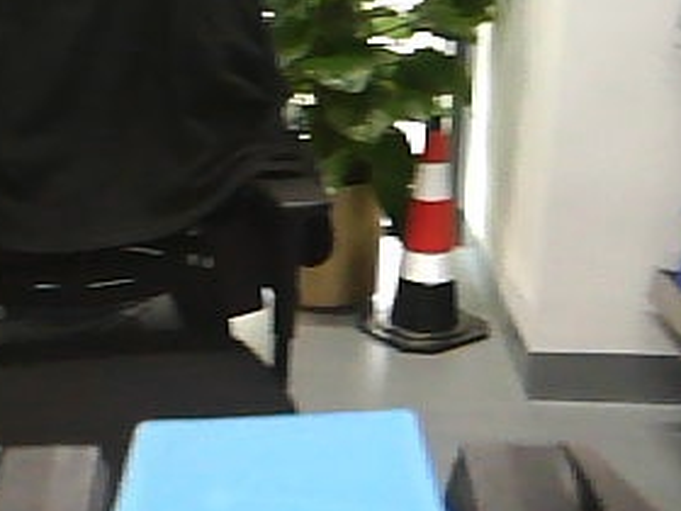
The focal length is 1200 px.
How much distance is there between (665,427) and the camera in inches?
95.94

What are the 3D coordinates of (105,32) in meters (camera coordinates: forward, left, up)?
(1.815, 0.360, 0.342)

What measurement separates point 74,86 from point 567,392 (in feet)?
4.165

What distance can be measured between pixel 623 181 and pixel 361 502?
7.784ft

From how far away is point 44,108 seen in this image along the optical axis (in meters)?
1.799

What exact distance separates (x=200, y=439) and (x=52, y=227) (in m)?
1.679

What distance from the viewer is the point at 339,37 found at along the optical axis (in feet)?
8.649

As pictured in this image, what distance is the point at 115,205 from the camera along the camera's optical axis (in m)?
1.792

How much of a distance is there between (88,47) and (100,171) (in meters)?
0.192

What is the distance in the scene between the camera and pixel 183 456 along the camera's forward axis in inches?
4.15

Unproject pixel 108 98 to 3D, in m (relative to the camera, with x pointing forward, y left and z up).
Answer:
(1.827, 0.358, 0.242)

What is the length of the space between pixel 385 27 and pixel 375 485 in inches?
102.65

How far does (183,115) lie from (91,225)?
8.95 inches

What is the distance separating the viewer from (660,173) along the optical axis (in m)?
2.389

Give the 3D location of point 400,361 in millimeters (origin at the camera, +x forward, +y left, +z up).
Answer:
(2706, -131, -236)

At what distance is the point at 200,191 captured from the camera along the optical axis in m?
1.831

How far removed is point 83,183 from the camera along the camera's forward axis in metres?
1.812

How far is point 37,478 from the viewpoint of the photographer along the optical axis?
0.328ft
